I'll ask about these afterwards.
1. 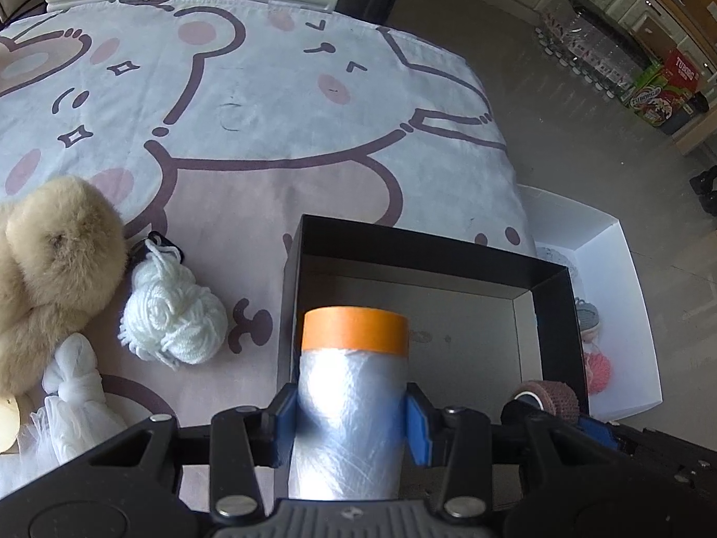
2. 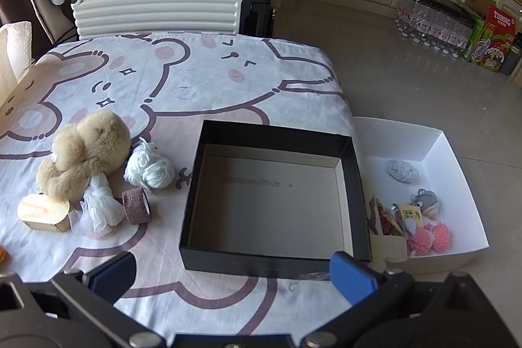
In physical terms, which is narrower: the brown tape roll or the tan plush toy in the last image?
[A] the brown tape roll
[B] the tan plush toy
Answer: A
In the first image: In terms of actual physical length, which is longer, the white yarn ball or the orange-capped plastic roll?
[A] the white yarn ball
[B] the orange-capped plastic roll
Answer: A
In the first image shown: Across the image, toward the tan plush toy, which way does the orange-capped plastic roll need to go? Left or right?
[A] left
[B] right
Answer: A
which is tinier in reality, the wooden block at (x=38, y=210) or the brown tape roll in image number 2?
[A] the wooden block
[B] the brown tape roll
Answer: B
